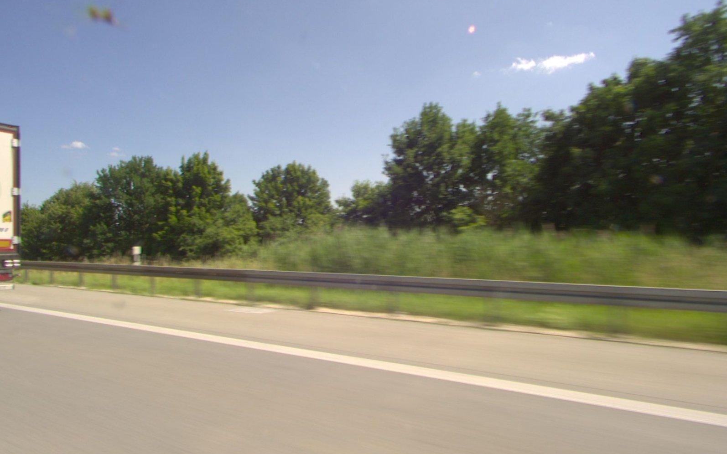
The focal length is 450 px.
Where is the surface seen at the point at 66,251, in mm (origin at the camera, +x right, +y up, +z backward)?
(-32574, -2590, -47610)

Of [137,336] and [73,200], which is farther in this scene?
[73,200]

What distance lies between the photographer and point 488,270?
11.5 m

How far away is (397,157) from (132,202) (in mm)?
27824

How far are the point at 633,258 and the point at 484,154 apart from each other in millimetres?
24982

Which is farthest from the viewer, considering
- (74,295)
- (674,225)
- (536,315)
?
(674,225)

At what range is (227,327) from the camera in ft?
25.7

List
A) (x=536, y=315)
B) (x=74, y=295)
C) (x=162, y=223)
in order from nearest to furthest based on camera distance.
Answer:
(x=536, y=315) < (x=74, y=295) < (x=162, y=223)

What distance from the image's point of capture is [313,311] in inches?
391

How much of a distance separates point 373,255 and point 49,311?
8.36 metres

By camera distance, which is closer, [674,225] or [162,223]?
[674,225]

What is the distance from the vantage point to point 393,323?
322 inches

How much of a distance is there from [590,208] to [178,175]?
3586 cm

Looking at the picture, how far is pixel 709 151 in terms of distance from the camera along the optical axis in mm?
23341

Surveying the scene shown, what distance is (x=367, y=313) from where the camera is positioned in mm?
9888

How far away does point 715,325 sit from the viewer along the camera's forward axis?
720 cm

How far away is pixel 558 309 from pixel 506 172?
25.2 m

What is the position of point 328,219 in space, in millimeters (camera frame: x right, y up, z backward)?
(-3184, 593, -39770)

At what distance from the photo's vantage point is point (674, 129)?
25709 millimetres

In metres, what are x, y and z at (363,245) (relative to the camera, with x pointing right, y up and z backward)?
(0.00, -0.56, -14.09)

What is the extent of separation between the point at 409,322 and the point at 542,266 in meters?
5.07

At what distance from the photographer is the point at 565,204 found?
29.4 m
